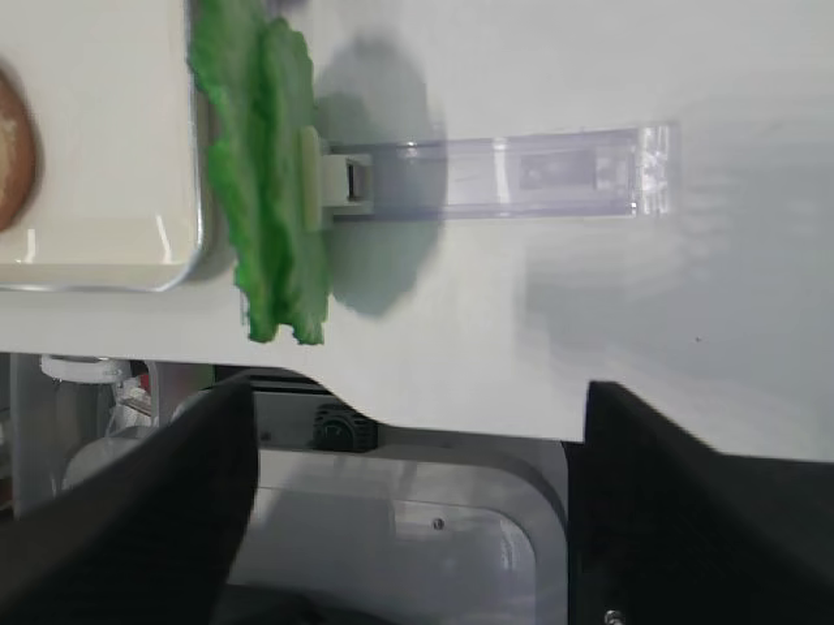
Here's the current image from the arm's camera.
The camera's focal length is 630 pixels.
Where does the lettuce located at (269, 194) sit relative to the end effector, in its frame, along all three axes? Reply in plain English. The hand-frame displacement from the fingertips to the lettuce located at (269, 194) is 44 mm left, 26 mm up and 82 mm forward.
